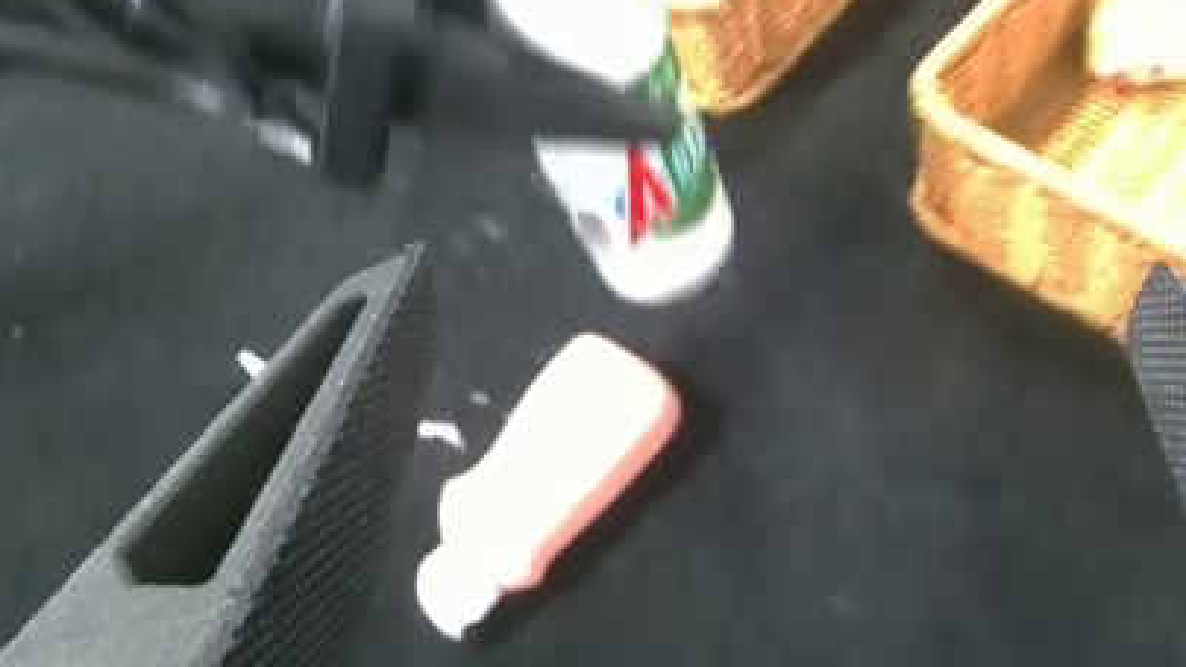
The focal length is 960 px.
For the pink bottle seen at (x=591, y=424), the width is 1.8 inches.
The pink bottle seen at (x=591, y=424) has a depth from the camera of 13.8 inches.
